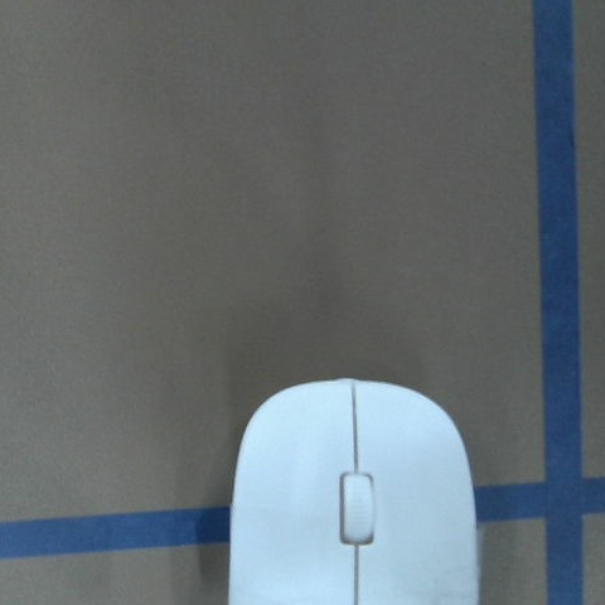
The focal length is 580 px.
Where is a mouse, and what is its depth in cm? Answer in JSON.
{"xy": [353, 497], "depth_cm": 13.0}
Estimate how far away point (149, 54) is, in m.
0.15
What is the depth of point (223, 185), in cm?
15.3
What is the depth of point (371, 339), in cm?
15.8
